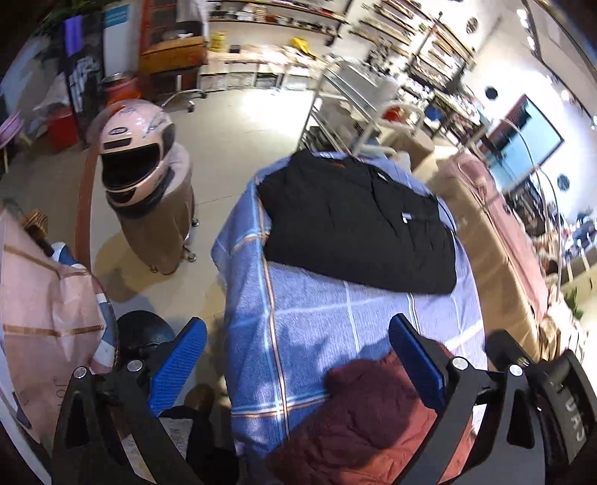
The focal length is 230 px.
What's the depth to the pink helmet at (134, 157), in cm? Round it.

around 44 centimetres

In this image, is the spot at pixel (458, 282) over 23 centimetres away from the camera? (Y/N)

Y

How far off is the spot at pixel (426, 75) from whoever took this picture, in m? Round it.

around 2.54 metres

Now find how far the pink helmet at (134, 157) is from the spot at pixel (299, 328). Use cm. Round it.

around 56 centimetres

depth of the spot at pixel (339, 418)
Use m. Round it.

around 0.24 metres

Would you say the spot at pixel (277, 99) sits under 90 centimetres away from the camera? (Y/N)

N

